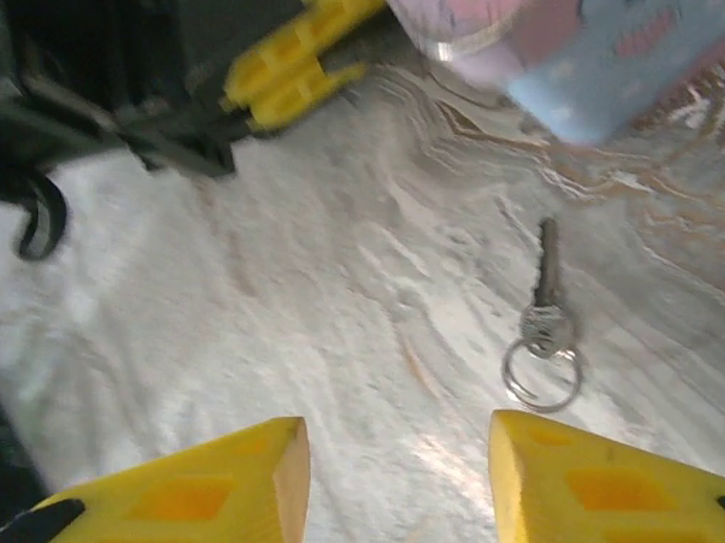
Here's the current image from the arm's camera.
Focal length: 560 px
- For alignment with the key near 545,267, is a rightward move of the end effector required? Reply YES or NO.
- YES.
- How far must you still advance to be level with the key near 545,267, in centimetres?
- 7.1 cm.
